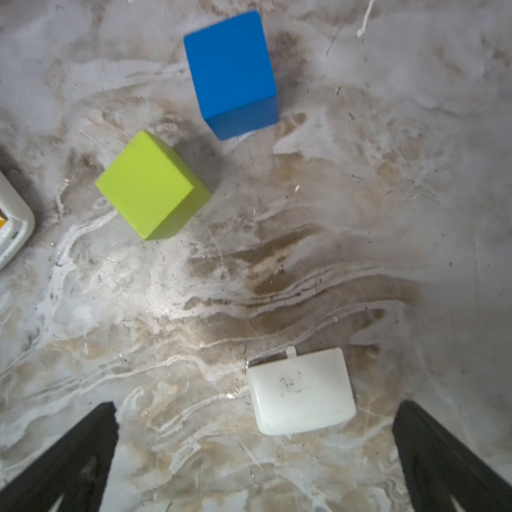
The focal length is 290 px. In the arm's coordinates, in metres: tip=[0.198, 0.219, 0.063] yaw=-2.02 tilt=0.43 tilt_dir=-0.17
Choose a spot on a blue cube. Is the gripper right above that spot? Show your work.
Blue cube: pixel (228, 56)
Going straight down, the gripper lands at: (266, 354)
Offset right in the picture ≈ -0.012 m
Offset up in the picture ≈ 0.119 m
Picture right, in the arm's axes = (cos(yaw), sin(yaw)) = (cos(-2.02), sin(-2.02)) = (-0.434, -0.901)
Picture up, in the arm's axes = (-sin(yaw), cos(yaw)) = (0.901, -0.434)
Move = offset right × picture right + offset up × picture up = -0.012 × (-0.434, -0.901) + 0.119 × (0.901, -0.434) = (0.112, -0.041) m
New position = tip + move = (0.198, 0.219) + (0.112, -0.041) = (0.310, 0.178) m
Length of the move = √(0.112² + (-0.041)²) = 0.119 m
Lined up (within 0.02 m)? 0.119 ≥ 0.02, so no
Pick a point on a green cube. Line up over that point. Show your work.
Green cube: pixel (148, 184)
Going straight down, the gripper lands at: (266, 354)
Offset right in the picture ≈ -0.044 m
Offset up in the picture ≈ 0.075 m
Picture right, in the arm's axes = (cos(yaw), sin(yaw)) = (cos(-2.02), sin(-2.02)) = (-0.434, -0.901)
Picture up, in the arm's axes = (-sin(yaw), cos(yaw)) = (0.901, -0.434)
Move = offset right × picture right + offset up × picture up = -0.044 × (-0.434, -0.901) + 0.075 × (0.901, -0.434) = (0.087, 0.007) m
New position = tip + move = (0.198, 0.219) + (0.087, 0.007) = (0.285, 0.226) m
Length of the move = √(0.087² + 0.007²) = 0.087 m
Already lined up (within 0.02 m)? 0.087 ≥ 0.02, so no
